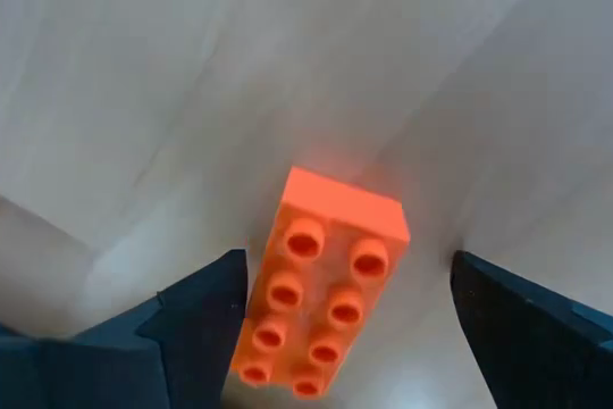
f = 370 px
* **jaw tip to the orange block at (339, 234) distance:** 2.8 cm
